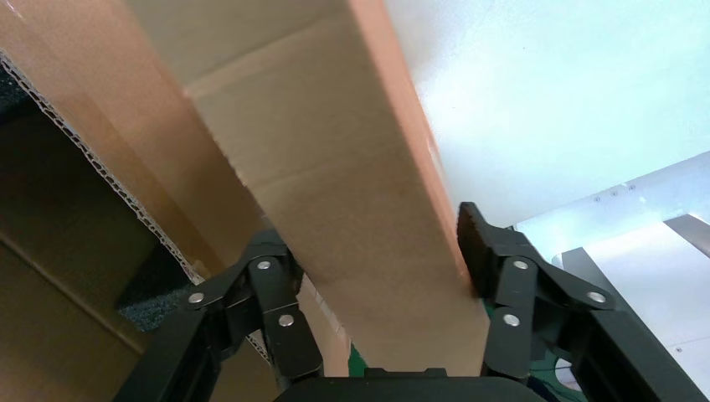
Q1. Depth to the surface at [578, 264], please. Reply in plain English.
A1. The surface at [578, 264] has a depth from the camera of 32.1 in.

